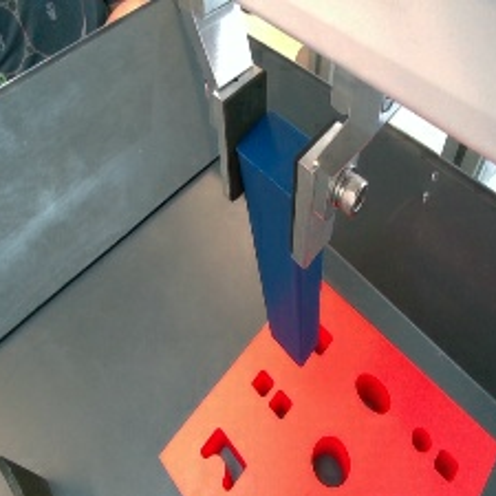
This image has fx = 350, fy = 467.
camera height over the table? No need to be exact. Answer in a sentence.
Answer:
The camera is 39 cm above the table.
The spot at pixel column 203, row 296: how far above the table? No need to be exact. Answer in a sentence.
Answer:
Measured up from the table, the spot at pixel column 203, row 296 is at 0 cm.
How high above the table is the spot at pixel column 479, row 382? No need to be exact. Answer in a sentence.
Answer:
Measured up from the table, the spot at pixel column 479, row 382 is at 0 cm.
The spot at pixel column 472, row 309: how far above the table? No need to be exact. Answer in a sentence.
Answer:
Relative to the table, the height of the spot at pixel column 472, row 309 is 6 cm.
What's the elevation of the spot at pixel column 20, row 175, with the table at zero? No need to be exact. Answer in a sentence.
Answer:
Measured up from the table, the spot at pixel column 20, row 175 is at 9 cm.
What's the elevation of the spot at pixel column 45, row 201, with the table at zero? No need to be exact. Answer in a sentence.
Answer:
Measured up from the table, the spot at pixel column 45, row 201 is at 6 cm.
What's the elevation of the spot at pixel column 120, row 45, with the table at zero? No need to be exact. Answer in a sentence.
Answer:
Measured up from the table, the spot at pixel column 120, row 45 is at 12 cm.
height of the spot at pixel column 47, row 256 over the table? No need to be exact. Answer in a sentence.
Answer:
The spot at pixel column 47, row 256 is 3 cm above the table.
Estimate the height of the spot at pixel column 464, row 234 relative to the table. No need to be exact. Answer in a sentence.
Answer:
The spot at pixel column 464, row 234 is 11 cm above the table.
